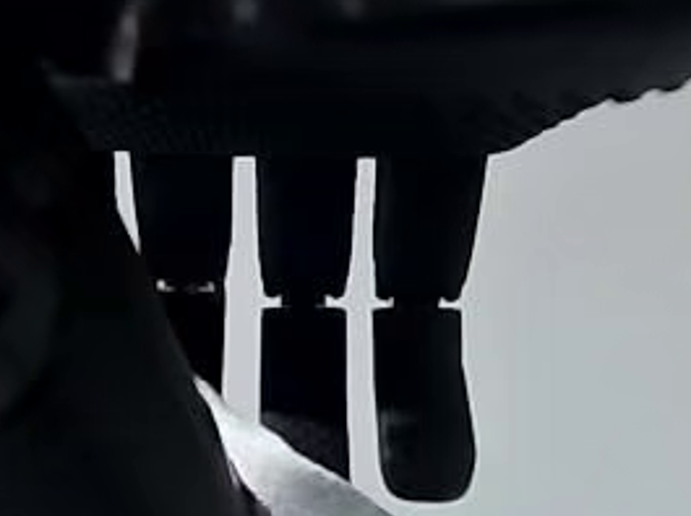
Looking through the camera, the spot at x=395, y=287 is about 15 centimetres away.
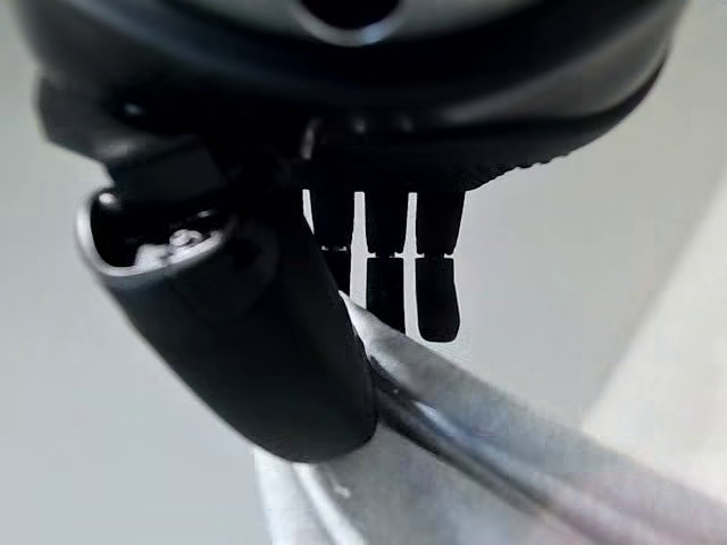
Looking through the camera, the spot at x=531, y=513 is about 10 centimetres away.
